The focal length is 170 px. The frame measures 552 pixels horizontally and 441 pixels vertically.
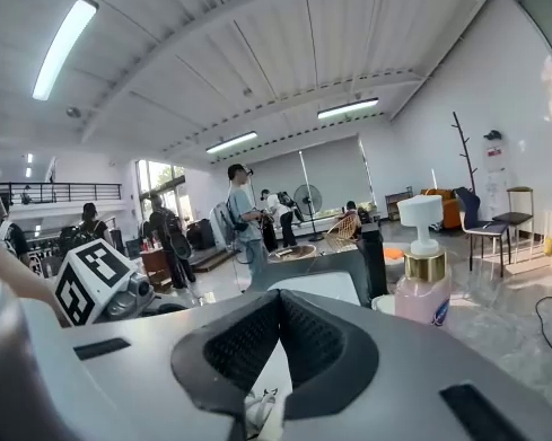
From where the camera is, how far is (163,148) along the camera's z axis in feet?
11.191

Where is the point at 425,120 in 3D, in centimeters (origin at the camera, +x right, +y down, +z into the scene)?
(309.5, -203.9, 246.6)

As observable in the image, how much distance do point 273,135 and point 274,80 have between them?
214.1 cm

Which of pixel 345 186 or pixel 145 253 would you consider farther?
pixel 345 186

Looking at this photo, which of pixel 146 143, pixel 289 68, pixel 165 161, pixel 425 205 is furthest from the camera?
pixel 165 161

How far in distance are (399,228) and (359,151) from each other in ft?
7.746

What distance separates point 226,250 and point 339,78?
15.326 feet

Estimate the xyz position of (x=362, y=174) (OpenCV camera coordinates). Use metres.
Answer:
(2.399, -1.258, 4.262)

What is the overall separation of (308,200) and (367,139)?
2415 millimetres

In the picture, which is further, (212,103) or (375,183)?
(375,183)

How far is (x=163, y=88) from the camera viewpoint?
1708 millimetres

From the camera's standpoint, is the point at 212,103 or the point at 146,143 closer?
the point at 212,103

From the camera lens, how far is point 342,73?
7.103ft

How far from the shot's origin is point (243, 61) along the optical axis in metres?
1.669

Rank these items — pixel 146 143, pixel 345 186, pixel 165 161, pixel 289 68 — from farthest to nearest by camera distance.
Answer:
pixel 345 186
pixel 165 161
pixel 146 143
pixel 289 68

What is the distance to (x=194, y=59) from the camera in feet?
4.650

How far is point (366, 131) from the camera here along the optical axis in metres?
4.026

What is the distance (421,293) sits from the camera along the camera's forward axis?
113 millimetres

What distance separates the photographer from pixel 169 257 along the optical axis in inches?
108.43

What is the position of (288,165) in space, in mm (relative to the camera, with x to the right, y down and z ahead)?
(353, -1590, 4716)

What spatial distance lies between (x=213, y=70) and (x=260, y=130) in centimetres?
217.0

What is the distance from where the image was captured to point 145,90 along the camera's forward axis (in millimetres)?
1602

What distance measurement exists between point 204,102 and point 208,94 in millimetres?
205
